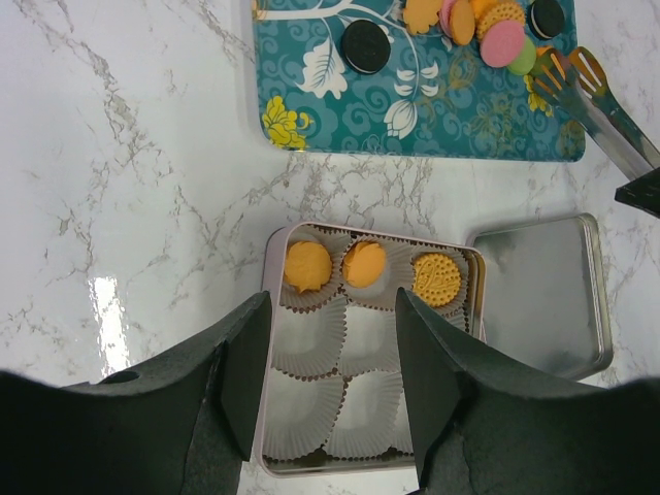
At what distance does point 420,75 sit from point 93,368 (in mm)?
377

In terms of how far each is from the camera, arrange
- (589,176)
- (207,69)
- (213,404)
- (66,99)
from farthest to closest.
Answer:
(589,176) → (207,69) → (66,99) → (213,404)

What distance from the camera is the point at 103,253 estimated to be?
0.954 ft

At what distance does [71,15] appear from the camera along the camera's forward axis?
0.289 m

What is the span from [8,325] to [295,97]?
27.1 cm

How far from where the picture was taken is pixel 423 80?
396 mm

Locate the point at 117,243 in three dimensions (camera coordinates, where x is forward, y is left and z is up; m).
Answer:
(0.294, 0.161, 0.004)

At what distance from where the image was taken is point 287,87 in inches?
13.54

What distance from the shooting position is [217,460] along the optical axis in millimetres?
83

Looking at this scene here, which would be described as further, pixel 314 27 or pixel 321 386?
pixel 314 27

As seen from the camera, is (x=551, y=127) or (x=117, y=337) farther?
(x=551, y=127)

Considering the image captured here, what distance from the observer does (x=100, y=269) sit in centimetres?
29.0

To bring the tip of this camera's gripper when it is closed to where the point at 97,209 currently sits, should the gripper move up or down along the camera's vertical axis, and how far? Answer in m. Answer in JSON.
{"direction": "up", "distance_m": 0.047}

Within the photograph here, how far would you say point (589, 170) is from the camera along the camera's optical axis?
48.6cm

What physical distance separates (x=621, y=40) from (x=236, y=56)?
0.505 m

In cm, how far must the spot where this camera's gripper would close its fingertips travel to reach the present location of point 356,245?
18.7

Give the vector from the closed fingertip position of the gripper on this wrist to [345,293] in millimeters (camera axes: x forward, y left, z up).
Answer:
(174, -10, -17)

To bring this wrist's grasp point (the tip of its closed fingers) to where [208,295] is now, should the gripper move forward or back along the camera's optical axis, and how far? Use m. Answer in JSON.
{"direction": "forward", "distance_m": 0.168}

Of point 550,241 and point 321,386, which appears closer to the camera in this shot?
point 321,386

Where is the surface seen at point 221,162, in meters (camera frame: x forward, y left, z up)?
(0.325, 0.092, 0.070)

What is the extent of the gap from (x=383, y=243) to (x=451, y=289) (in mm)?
77

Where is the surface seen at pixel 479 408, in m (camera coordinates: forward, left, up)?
(0.064, -0.023, -0.026)

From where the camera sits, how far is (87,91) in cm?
29.1

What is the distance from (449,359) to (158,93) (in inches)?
12.24

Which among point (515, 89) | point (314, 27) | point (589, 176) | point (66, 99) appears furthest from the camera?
point (589, 176)

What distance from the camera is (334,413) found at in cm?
31.2

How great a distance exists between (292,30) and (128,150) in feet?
0.562
